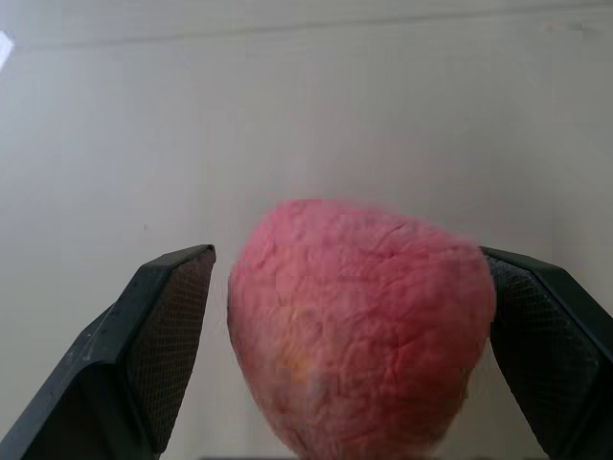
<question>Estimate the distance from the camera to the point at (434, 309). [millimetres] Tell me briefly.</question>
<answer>About 63 mm from the camera.</answer>
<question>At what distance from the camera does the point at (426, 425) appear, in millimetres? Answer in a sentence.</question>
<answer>I'd say 62 mm.</answer>
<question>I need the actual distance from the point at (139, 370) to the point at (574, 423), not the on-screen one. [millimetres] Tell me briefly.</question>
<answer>72 mm</answer>
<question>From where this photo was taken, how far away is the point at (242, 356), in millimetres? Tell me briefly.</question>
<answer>Looks like 74 mm.</answer>
